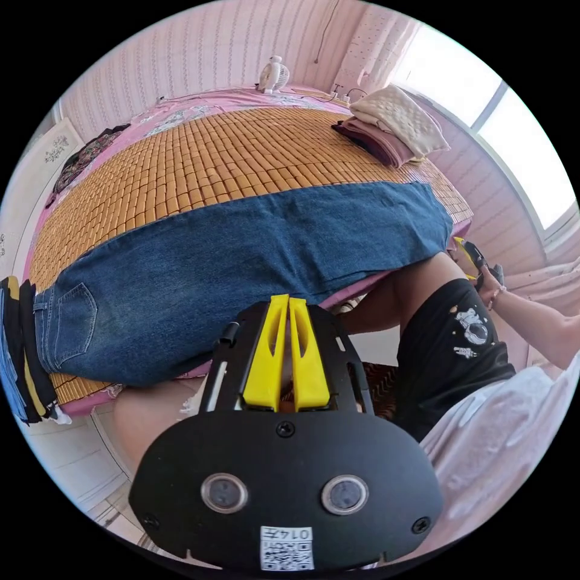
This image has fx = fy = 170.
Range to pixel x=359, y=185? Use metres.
Roughly 0.307 m.
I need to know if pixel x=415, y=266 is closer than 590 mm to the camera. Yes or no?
Yes.
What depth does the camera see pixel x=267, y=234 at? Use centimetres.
About 23.9 cm.
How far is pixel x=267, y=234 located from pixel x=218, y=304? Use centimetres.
Best guess: 12.2 cm.
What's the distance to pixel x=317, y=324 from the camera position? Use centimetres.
I'd estimate 9.7 cm.
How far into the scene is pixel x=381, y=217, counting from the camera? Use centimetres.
29.3 cm.
